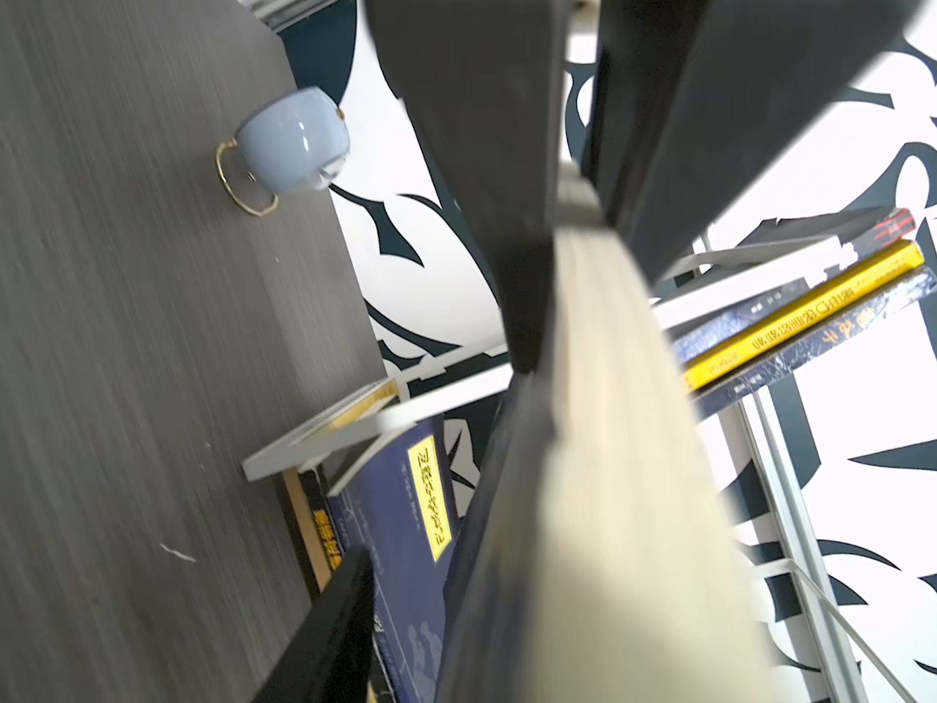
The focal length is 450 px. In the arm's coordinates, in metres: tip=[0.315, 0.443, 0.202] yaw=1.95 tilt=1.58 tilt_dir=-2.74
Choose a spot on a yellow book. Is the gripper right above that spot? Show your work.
Yellow book: pixel (899, 258)
Where the gripper would land: left of the picture
Gap right in the picture ≈ 0.092 m
Gap up in the picture ≈ 0.167 m
Picture right, in the arm's axes = (cos(yaw), sin(yaw)) = (cos(1.95), sin(1.95)) = (-0.370, 0.929)
Picture up, in the arm's axes = (-sin(yaw), cos(yaw)) = (-0.929, -0.370)
Move = gap right × picture right + gap up × picture up = 0.092 × (-0.370, 0.929) + 0.167 × (-0.929, -0.370) = (-0.189, 0.024) m
Goal = tip + move = (0.315, 0.443) + (-0.189, 0.024) = (0.126, 0.467) m
Distance to move = √((-0.189)² + 0.024²) = 0.191 m
Lined up (within 0.02 m)? 0.191 ≥ 0.02, so no
